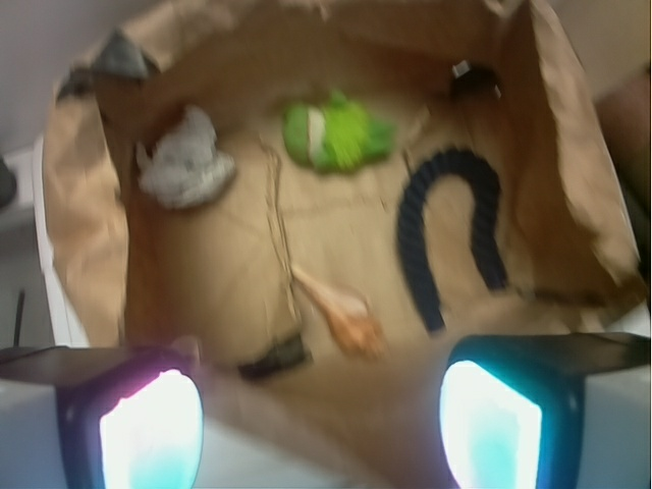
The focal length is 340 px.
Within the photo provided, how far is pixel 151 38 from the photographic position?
147 mm

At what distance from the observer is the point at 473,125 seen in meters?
0.251

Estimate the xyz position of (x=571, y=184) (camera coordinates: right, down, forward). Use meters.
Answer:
(0.134, -0.033, 0.163)

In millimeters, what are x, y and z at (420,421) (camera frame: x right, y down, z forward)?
(74, 115, 219)

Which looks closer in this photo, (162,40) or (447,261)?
(162,40)

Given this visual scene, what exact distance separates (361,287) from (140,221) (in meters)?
0.161

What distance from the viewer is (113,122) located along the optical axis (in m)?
0.191

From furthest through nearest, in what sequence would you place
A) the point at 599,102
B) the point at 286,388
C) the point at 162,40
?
the point at 599,102, the point at 286,388, the point at 162,40

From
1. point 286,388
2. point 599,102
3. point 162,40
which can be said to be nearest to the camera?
point 162,40

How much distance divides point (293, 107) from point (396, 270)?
138 mm

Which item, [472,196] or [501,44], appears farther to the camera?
[472,196]

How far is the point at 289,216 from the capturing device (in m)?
0.250

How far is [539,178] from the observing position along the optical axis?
19.1cm

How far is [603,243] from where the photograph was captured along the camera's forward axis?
0.157 metres

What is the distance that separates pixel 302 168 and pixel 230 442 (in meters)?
0.199

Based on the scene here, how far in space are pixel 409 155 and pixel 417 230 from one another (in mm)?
60

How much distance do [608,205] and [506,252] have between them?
0.085m

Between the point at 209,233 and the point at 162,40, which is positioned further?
the point at 209,233

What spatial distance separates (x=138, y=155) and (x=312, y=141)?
119 millimetres

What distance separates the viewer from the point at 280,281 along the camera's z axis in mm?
238

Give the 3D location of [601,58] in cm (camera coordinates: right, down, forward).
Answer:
(30.3, -19.7, 30.7)

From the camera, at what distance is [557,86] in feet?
0.522

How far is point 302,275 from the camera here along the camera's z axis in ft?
0.775
